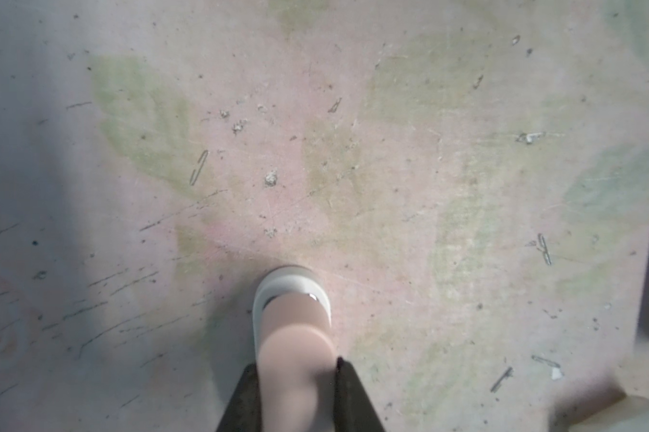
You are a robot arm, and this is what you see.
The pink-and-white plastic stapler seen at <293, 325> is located 20 mm from the end effector's fingertips.
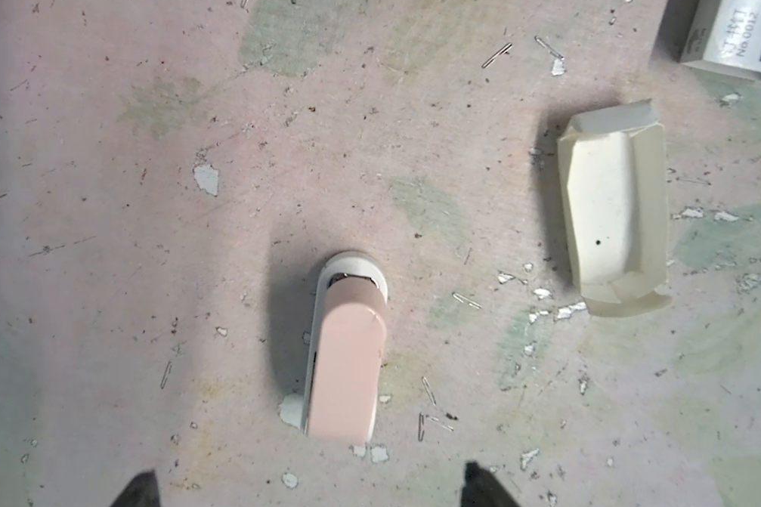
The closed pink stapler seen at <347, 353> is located 86 mm from the end effector's fingertips.
